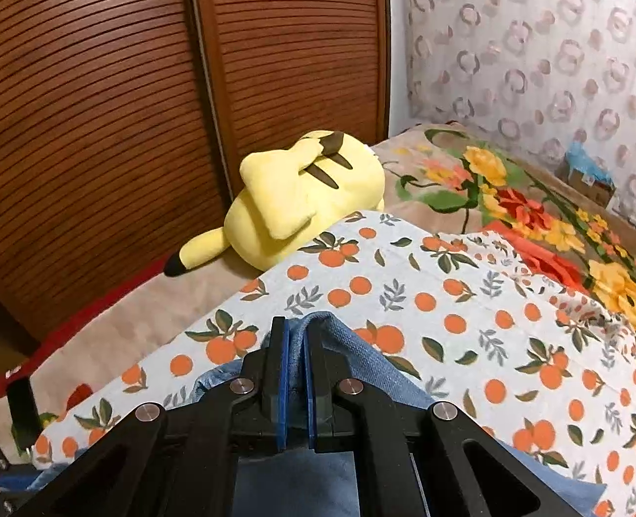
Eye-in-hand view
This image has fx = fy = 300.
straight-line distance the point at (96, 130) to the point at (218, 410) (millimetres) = 665
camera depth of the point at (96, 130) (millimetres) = 484
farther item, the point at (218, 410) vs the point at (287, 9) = point at (287, 9)
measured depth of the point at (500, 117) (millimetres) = 1539
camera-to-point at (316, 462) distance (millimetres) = 144
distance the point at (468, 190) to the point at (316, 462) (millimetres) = 924
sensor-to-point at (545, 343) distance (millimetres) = 225
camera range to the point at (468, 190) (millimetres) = 876
